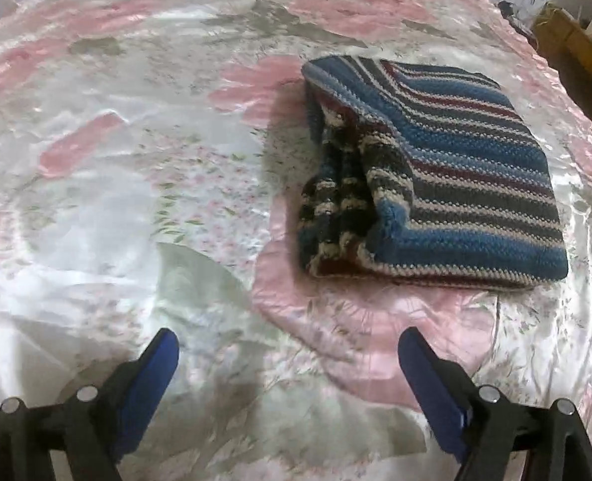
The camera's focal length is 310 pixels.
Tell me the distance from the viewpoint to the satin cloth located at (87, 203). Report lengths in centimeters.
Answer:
Around 20.7 centimeters.
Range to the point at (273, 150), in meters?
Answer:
It's about 0.272 meters away.
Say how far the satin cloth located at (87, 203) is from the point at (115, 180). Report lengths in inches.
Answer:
My estimate is 1.2 inches.
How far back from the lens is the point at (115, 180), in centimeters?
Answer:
The camera is 22.2 centimeters from the point at (115, 180).
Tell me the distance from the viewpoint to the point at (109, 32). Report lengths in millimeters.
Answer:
It's roughly 334 millimeters from the lens.
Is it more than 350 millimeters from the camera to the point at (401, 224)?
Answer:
No
